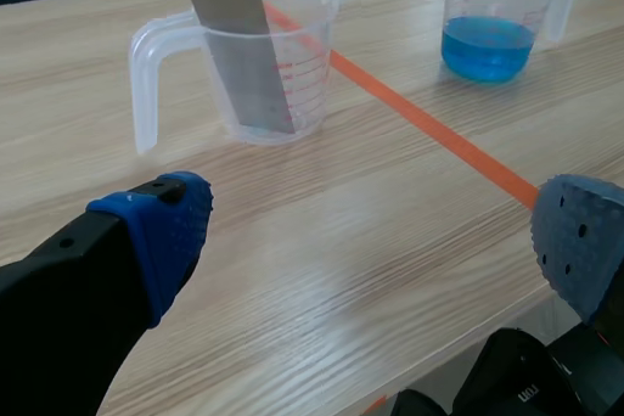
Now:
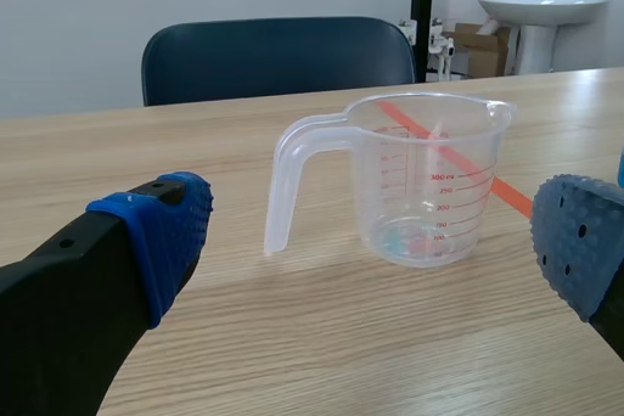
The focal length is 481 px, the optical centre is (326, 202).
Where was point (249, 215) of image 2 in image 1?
[117, 118]
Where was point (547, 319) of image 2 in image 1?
[377, 173]
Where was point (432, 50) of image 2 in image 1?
out of view
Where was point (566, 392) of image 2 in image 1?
[387, 223]
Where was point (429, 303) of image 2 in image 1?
[286, 174]
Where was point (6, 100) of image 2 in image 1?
out of view
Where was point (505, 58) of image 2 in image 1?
out of view
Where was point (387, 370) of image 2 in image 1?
[254, 230]
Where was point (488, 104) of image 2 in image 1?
out of view
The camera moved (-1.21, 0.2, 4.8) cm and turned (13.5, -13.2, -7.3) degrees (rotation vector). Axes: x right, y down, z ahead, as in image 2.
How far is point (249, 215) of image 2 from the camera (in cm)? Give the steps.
In image 1: (117, 118)
Lens distortion: small
With the camera's turn undone = (117, 118) rotated by (-13.5, 13.2, 7.3) degrees = (245, 217)
Parallax in x = 245 - 249 = -4 px, too small to triangulate
Depth ~ 34.5 cm
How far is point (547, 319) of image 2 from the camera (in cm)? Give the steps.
In image 1: (377, 173)
Lens distortion: small
With the camera's turn undone = (377, 173) rotated by (-13.5, 13.2, 7.3) degrees = (492, 304)
Parallax in x = 492 - 547 = -55 px
Pixels from centre = 492 - 326 = 166 px
Depth = (focal length * move right - pixels from centre * move ahead) / parallax = (481 * (-1.21) - 166 * 4.8) / (-55) = (-582.01 - 796.8) / (-55) = -1378.81 / (-55) = 25.1 cm
